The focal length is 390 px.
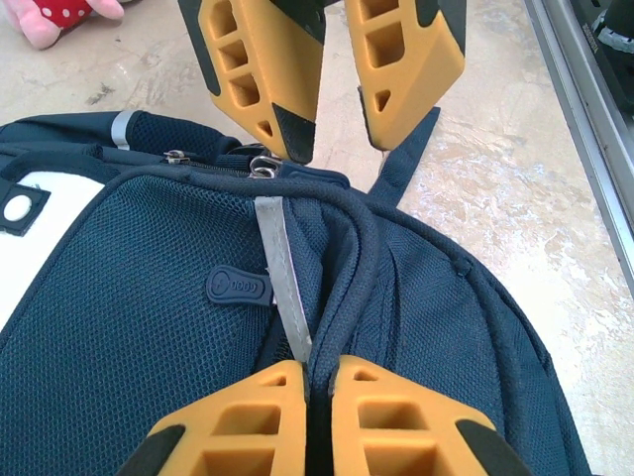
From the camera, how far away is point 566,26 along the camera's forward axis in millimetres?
376

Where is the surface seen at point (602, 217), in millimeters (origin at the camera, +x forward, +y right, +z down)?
(265, 199, -14)

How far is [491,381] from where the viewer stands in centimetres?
11.0

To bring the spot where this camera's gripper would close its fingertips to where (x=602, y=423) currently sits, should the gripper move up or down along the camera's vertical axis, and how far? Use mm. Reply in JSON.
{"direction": "down", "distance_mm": 61}

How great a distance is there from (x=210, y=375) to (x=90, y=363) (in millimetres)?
45

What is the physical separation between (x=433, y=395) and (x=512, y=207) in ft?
0.795

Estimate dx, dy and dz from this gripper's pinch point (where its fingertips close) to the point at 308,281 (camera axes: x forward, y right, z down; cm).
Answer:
(1.1, -0.3, -2.3)

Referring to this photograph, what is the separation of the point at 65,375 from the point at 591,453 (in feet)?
0.789

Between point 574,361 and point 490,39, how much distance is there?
1.048 feet

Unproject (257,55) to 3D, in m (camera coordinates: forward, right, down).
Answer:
(0.114, -0.017, -0.054)

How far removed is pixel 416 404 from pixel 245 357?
6.8 cm

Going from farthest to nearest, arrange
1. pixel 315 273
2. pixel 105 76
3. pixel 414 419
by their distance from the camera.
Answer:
pixel 105 76
pixel 315 273
pixel 414 419

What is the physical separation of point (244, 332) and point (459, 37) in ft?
0.341

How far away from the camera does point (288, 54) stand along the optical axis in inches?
4.72

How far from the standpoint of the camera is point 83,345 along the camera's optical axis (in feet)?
0.443

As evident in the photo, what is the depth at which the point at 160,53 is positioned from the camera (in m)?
0.426

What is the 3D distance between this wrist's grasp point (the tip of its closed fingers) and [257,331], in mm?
38

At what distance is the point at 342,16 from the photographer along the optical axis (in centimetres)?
43.7

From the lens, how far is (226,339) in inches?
4.94

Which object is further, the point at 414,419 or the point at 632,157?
the point at 632,157

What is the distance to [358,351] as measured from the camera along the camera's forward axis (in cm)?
10.1

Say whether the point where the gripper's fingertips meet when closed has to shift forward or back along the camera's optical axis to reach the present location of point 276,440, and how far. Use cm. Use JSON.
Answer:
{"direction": "back", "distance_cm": 3.4}

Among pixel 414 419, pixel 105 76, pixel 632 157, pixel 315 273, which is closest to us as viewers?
pixel 414 419

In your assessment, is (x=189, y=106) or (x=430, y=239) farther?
(x=189, y=106)

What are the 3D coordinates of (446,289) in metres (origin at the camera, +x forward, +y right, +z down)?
(0.123, 0.042, 0.016)

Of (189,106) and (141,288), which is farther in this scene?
(189,106)

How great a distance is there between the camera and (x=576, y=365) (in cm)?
21.5
